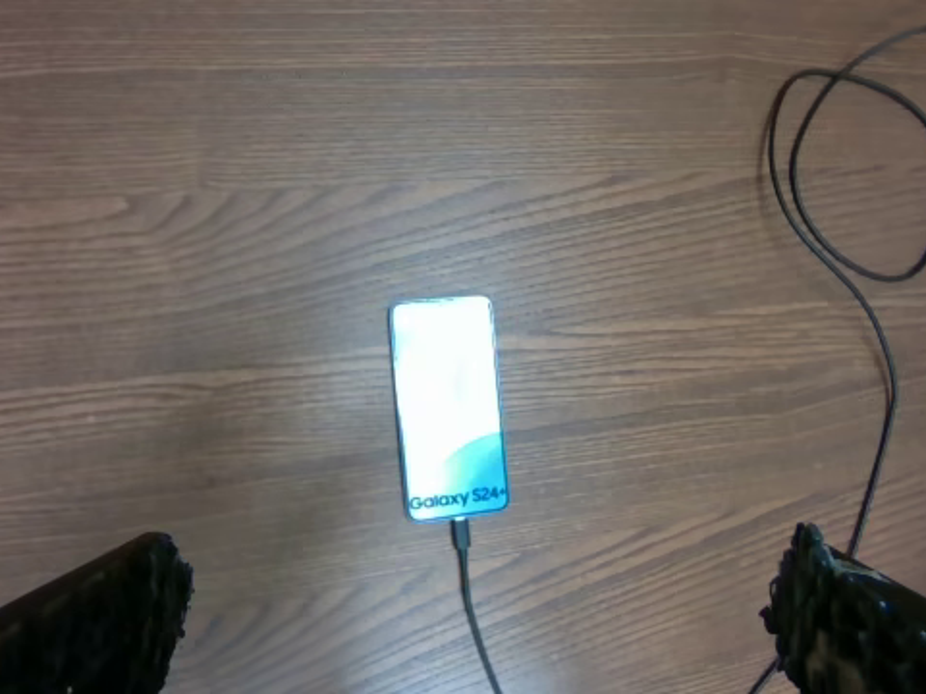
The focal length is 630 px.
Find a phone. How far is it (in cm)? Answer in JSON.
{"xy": [442, 336], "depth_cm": 45.6}
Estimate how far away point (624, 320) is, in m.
0.500
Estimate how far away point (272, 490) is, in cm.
42.8
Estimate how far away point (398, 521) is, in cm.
44.7
